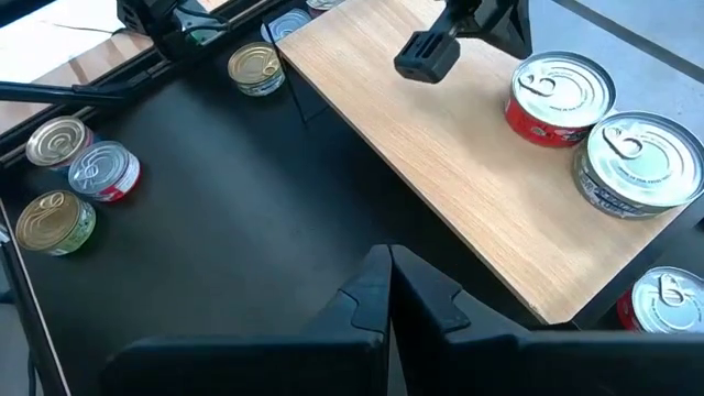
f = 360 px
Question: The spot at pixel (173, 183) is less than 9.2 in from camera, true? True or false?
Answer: false

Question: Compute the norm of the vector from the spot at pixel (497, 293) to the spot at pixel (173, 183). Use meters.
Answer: 0.474 m

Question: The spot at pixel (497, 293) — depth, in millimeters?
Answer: 419 mm

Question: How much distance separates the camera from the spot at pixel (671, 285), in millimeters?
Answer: 363 mm

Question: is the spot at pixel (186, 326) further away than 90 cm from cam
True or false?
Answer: false

